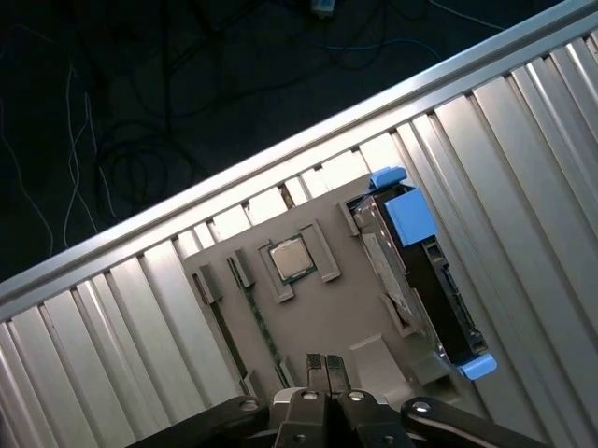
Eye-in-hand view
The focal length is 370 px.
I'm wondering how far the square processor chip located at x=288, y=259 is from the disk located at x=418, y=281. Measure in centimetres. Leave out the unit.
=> 16.3
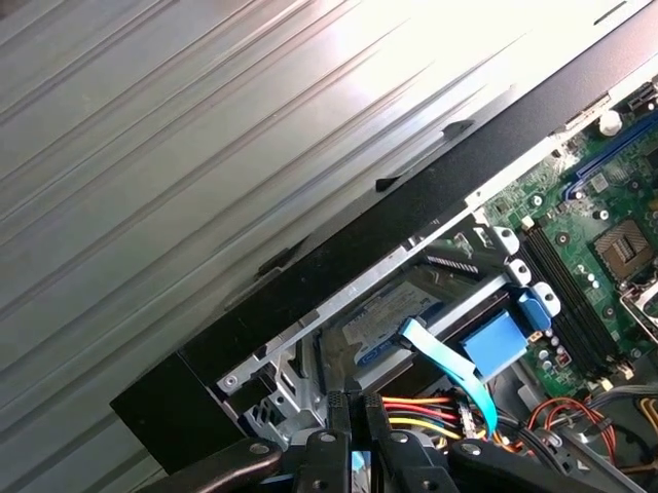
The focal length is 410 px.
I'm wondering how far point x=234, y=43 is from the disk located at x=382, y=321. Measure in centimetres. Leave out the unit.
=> 24.4
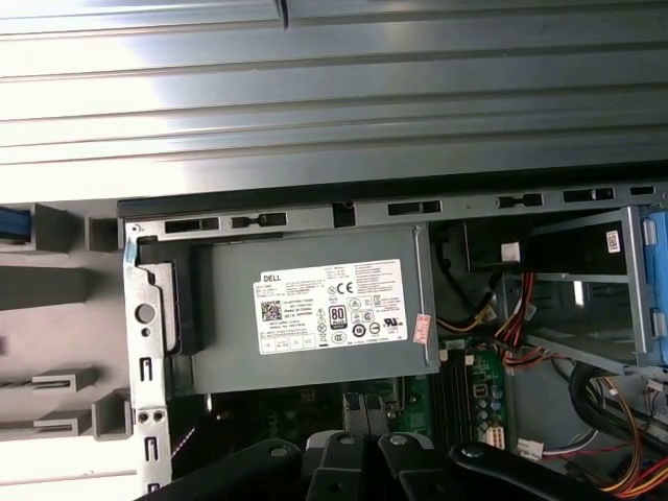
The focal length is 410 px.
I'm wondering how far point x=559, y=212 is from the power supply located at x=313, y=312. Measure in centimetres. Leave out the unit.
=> 14.0
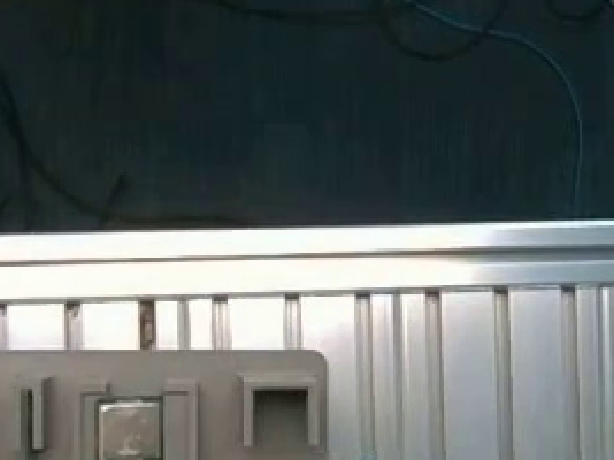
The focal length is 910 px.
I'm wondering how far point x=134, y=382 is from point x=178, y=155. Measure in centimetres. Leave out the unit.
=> 89.2
